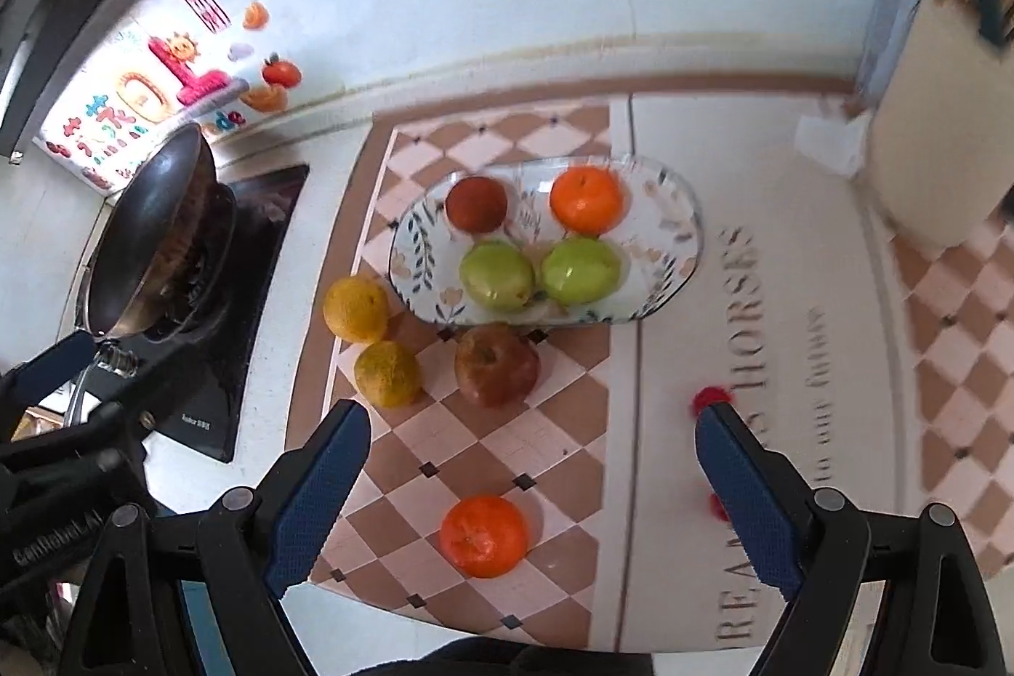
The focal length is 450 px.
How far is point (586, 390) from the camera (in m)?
0.348
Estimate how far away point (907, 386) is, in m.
0.271
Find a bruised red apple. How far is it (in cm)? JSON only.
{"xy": [496, 364], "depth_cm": 31.7}
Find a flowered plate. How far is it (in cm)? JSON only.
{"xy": [657, 239], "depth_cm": 37.5}
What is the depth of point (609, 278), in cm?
33.7
